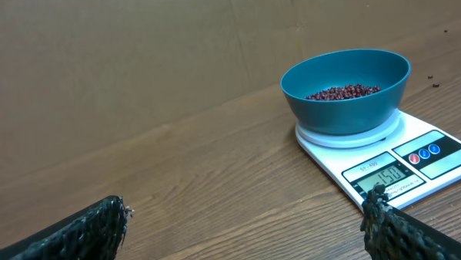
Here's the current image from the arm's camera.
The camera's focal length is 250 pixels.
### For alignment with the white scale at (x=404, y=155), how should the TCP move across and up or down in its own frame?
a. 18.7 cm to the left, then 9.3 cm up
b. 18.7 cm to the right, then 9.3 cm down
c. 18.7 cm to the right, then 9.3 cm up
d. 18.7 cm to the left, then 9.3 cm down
b. 18.7 cm to the right, then 9.3 cm down

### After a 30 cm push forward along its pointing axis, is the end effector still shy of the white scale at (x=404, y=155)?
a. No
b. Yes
a. No

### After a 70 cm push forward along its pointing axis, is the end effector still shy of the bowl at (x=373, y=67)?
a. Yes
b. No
b. No

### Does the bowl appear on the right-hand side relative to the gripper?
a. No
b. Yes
b. Yes

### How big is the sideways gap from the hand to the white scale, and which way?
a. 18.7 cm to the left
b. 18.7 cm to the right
b. 18.7 cm to the right

